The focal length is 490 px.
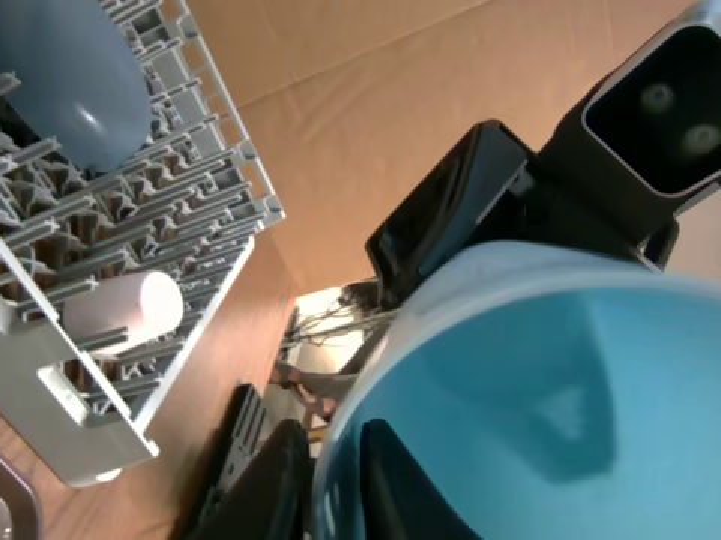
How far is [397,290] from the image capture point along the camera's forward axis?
0.454 ft

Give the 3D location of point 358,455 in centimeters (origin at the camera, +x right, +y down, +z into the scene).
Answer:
(0.0, 3.2, 8.3)

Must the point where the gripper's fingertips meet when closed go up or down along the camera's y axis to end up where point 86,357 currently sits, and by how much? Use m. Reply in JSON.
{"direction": "down", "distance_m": 0.031}

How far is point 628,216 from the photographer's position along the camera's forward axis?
0.598ft

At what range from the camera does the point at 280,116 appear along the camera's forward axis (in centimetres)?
85.5

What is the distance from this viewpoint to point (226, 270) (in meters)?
0.65

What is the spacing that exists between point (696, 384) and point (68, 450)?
0.44 metres

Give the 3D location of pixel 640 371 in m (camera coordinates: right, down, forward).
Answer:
(0.056, 0.020, 0.101)

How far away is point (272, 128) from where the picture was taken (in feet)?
2.84

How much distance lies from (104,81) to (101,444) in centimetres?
32.4

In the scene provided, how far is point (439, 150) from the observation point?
853 millimetres

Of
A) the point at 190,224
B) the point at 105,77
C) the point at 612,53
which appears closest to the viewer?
the point at 105,77

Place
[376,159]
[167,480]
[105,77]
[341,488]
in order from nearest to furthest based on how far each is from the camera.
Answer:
1. [341,488]
2. [105,77]
3. [167,480]
4. [376,159]

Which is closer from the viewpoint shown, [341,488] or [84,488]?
[341,488]

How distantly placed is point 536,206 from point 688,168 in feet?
0.15

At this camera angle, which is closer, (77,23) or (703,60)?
(703,60)

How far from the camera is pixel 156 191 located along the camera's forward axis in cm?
61.3

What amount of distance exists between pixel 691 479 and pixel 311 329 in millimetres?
2845

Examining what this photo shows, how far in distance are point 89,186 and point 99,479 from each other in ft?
0.97

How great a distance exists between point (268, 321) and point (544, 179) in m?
0.73

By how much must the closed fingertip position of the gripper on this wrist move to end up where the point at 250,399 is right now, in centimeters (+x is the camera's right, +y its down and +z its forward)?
(-15.4, 15.6, 60.7)

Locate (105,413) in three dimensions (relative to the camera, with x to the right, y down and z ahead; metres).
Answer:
(-0.203, 0.114, 0.373)

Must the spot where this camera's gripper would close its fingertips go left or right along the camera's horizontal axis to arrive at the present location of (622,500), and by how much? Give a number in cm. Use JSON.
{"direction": "right", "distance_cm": 6.4}

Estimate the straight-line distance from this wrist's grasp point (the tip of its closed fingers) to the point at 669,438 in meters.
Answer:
0.07

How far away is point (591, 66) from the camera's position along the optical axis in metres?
0.76

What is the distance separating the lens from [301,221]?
3.143ft

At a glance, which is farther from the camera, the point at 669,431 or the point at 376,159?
the point at 376,159
